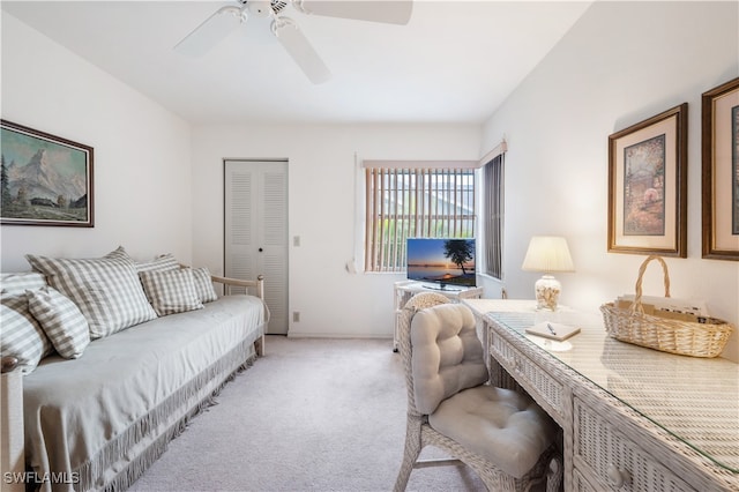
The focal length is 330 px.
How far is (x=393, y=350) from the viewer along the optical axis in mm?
3451

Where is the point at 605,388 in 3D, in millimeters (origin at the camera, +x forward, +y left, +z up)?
(890, -637, -385)

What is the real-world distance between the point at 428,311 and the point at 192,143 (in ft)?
12.1

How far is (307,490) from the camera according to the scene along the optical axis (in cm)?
155

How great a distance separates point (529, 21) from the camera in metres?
1.94

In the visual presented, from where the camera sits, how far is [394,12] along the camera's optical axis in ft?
5.04

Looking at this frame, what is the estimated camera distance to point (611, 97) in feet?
5.53

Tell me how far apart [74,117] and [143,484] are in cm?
247

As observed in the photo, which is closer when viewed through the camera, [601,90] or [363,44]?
[601,90]

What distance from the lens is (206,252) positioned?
3.92 m

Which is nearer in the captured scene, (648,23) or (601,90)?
(648,23)

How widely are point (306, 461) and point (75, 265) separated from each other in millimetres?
1841

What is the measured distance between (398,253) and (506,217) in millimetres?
1289

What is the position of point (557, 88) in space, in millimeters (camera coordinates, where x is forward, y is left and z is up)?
(2174, -1237, 1039)

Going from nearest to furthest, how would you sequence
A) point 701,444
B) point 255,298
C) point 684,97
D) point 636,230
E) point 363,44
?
point 701,444
point 684,97
point 636,230
point 363,44
point 255,298

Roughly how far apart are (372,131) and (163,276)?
2.60 meters

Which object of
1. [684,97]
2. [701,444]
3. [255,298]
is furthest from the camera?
[255,298]

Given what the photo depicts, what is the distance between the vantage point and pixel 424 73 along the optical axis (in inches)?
101

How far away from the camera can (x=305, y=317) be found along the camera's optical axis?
3887mm

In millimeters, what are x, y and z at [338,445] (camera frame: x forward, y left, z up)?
(1875, 174, -1132)

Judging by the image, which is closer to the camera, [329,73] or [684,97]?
[684,97]

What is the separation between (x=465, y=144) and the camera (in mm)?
3832

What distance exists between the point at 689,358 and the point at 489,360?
3.02ft
